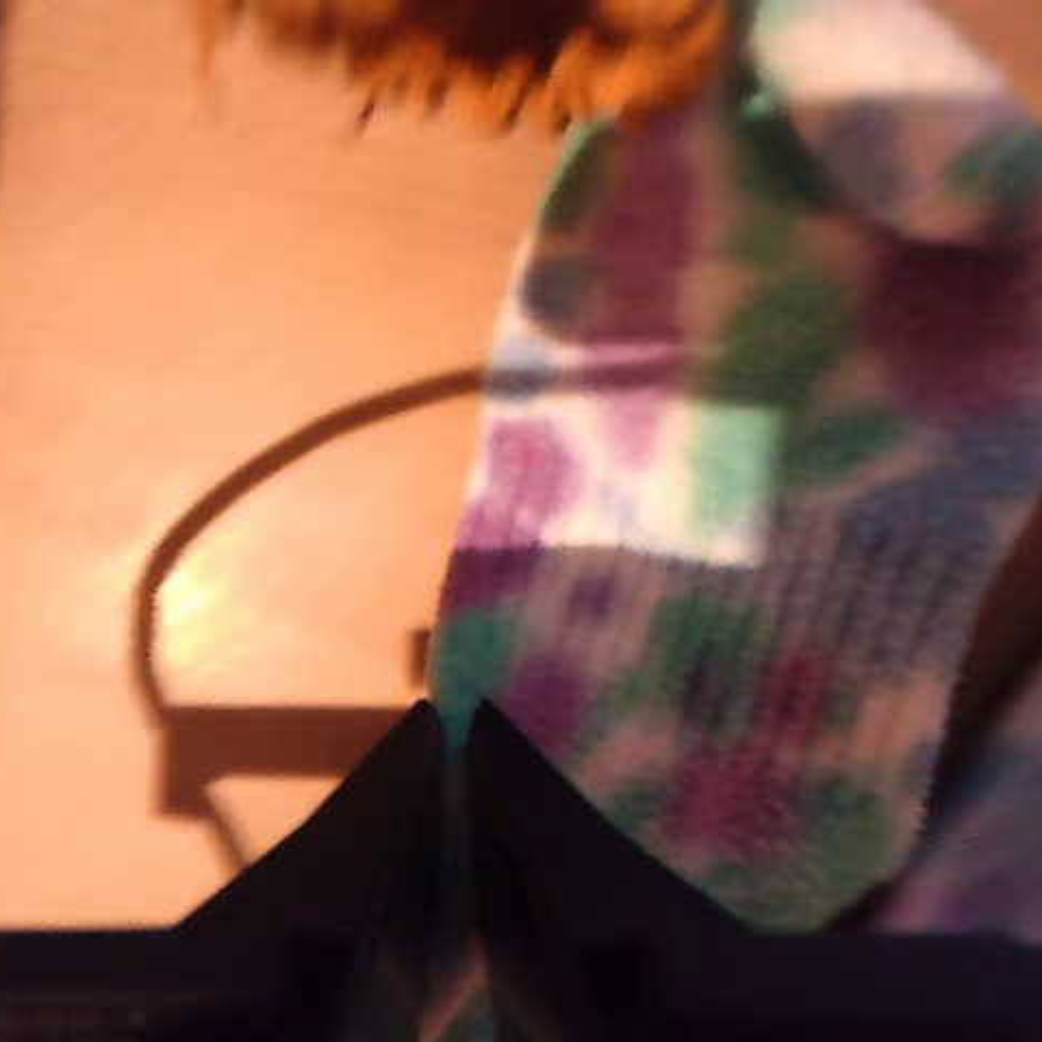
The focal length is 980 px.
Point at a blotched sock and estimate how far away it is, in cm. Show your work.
Location: (750, 543)
Edges: (493, 334), (1019, 532)
Apparent span = √((1019 − 493)² + (532 − 334)²) = 562 px
True span ≈ 7.6 cm
Depth = focal length × true span ÷ apparent span = 980 × 7.6 ÷ 562 = 13.3 cm
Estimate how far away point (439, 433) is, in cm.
14.9
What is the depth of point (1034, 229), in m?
0.129
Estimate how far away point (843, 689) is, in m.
0.138
